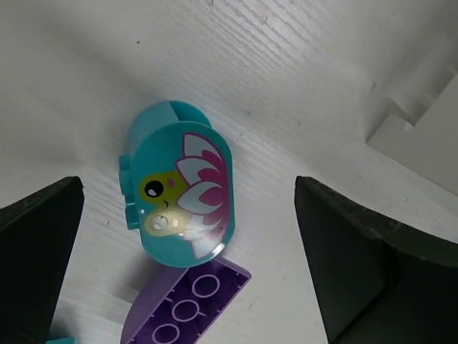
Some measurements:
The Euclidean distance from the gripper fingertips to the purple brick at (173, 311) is 2.6 in.
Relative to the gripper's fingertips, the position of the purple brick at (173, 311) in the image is lower.
